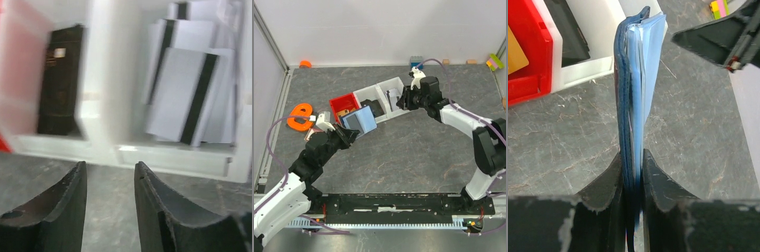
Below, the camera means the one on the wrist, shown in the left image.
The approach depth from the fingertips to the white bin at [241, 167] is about 21mm.
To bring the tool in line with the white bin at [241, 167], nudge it right.
